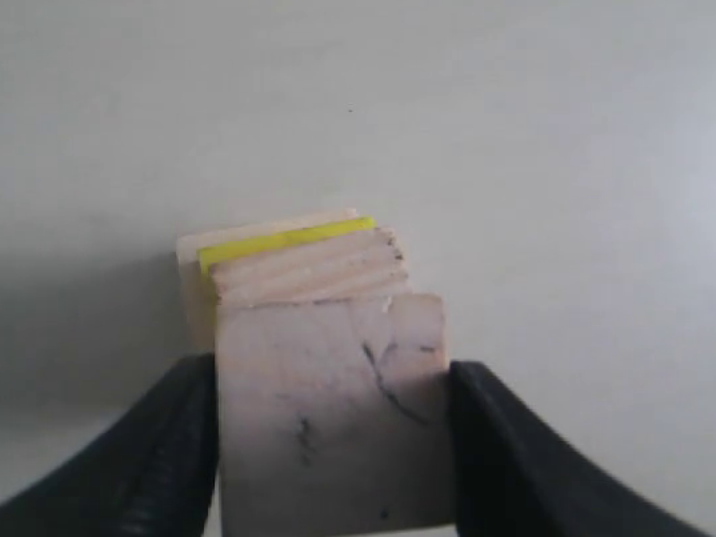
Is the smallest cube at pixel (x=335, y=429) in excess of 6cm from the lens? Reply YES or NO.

YES

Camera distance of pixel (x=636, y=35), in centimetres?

40.8cm or so.

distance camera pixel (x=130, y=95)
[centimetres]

The depth is 33.6cm.

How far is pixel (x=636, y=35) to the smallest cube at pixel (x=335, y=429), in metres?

Looks like 0.387m.

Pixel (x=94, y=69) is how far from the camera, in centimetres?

I'd estimate 33.2cm.

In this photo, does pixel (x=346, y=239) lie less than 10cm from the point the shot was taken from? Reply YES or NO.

NO

